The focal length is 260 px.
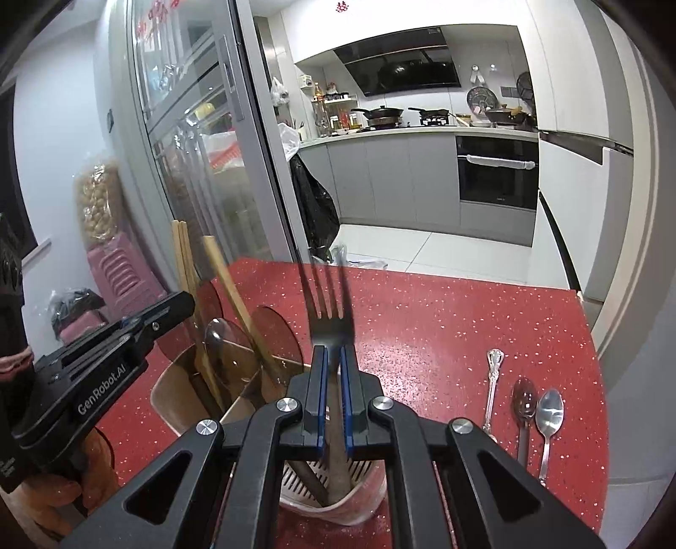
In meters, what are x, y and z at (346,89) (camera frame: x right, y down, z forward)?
(0.141, -1.841, 1.889)

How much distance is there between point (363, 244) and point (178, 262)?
1752 millimetres

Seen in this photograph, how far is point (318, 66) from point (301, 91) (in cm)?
36.6

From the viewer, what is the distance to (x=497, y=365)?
9.55 inches

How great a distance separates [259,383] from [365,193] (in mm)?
2011

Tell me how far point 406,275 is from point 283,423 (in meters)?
0.40

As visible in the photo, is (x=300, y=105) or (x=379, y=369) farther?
(x=300, y=105)

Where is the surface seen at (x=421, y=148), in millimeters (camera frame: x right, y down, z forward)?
(605, -942, 1492)

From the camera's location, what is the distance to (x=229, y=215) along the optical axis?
29.06 inches

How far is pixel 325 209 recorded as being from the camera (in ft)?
3.08

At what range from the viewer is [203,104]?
0.47 metres

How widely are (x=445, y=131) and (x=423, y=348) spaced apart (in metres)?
1.61

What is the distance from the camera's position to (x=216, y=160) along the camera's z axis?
644 millimetres

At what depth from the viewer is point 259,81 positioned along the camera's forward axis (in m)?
0.39

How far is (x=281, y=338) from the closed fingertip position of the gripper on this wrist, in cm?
4.4

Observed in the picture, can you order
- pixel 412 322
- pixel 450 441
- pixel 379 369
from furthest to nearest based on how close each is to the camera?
pixel 412 322 → pixel 379 369 → pixel 450 441

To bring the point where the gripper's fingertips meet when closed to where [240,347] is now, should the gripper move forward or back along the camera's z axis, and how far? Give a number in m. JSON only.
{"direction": "forward", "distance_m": 0.033}

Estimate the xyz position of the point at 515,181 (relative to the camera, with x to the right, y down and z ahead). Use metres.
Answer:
(1.154, -0.668, 1.224)

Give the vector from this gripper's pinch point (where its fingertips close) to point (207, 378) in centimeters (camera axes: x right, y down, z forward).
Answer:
(-9.4, 3.1, 4.2)

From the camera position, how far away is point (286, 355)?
0.16 meters

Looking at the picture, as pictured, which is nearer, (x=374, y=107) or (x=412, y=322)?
(x=412, y=322)

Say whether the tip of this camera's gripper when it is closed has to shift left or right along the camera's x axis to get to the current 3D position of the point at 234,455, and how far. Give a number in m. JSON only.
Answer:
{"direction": "left", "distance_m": 0.031}

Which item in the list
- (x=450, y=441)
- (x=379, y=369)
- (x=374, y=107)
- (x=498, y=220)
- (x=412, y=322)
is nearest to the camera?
(x=450, y=441)

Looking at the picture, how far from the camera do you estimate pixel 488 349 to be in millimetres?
269

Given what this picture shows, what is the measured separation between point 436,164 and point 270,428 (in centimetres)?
182.4

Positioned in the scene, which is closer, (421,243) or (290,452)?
(290,452)

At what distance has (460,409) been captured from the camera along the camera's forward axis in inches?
8.56
